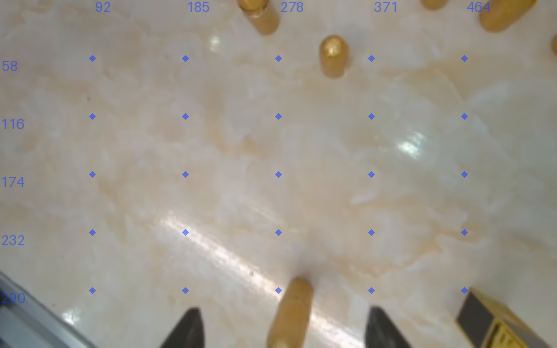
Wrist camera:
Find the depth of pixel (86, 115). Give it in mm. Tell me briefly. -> Looks like 257 mm.
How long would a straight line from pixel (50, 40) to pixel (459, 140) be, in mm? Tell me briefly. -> Looks like 312 mm.
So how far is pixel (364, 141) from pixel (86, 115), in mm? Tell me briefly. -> ~209 mm
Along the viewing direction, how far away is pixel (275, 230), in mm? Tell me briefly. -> About 231 mm.
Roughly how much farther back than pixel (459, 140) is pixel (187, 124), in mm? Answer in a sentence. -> It's 34 mm deeper.
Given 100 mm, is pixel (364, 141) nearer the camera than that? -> no
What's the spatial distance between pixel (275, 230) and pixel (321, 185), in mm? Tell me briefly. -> 43 mm or so.
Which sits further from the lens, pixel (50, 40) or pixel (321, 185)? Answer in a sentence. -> Pixel (50, 40) is the farther one.
